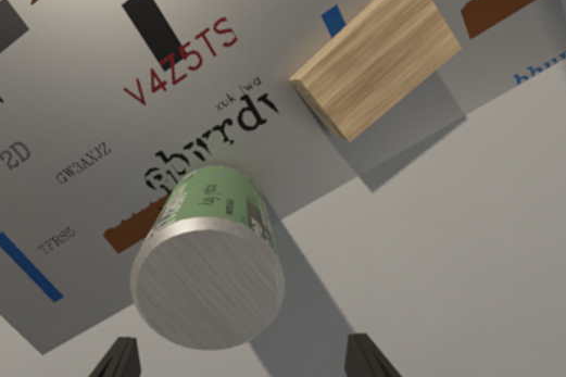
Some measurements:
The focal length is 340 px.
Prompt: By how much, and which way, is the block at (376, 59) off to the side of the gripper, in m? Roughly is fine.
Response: From here, 0.07 m to the right.

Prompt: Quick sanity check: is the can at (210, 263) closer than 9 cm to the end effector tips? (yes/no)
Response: yes

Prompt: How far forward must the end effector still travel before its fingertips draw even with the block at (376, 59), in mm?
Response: 120 mm forward.

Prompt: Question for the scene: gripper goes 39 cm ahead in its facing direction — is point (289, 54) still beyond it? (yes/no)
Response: no

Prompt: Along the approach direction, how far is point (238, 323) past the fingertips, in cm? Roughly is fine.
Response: Roughly 5 cm ahead of the tips.

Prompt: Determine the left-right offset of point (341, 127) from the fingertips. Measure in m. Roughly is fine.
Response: It's 0.06 m to the right.

